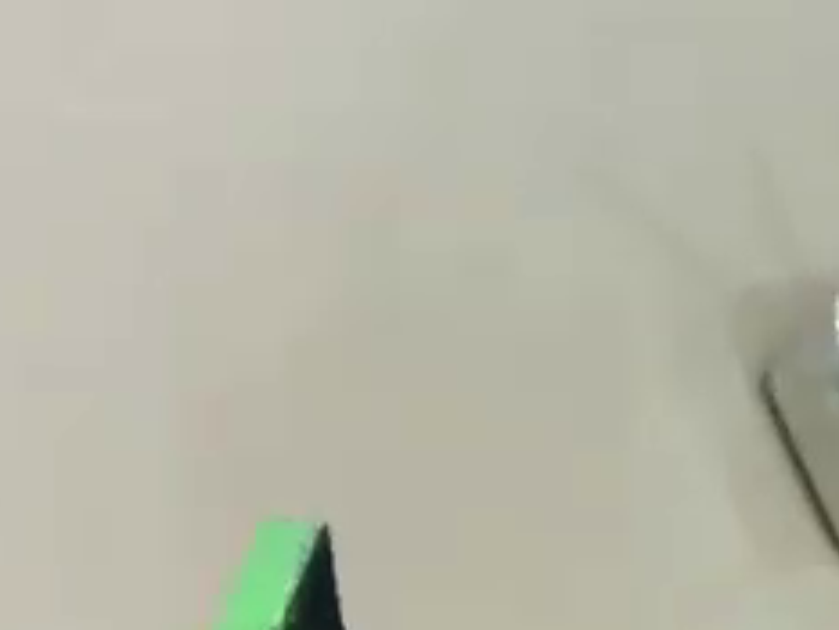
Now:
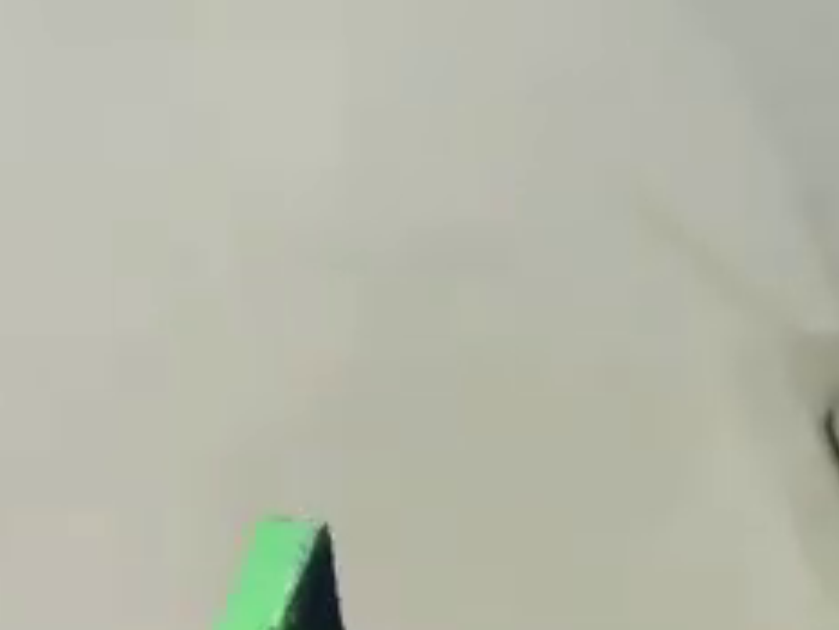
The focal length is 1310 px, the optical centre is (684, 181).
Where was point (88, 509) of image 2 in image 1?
out of view
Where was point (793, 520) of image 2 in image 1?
[730, 486]
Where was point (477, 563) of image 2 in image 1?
[395, 550]
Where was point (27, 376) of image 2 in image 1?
out of view
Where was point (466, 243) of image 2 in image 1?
[383, 211]
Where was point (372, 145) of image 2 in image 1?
[283, 113]
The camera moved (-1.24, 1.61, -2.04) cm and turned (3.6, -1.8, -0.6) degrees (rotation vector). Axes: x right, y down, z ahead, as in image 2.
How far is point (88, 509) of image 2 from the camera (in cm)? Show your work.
Same point in image 1: out of view, so can't triangulate
Depth ≈ 32.4 cm
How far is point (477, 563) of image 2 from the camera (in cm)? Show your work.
Same point in image 1: (395, 550)
Lens distortion: too large to triangulate
Depth ≈ 41.7 cm
